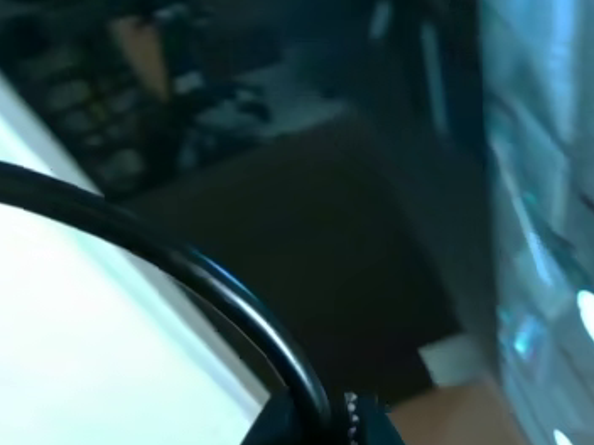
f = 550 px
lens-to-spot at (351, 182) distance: 0.71 m.
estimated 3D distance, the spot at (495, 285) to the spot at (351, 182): 0.39 m.
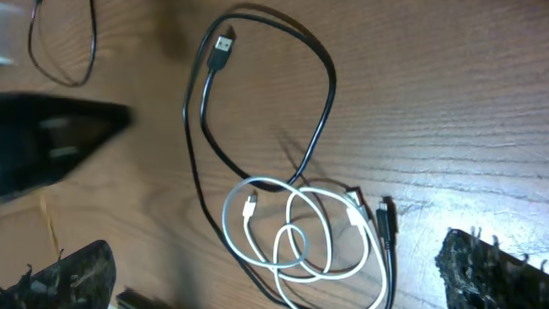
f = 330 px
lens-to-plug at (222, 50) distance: 0.29 m.
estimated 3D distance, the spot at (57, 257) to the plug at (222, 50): 0.81 m.
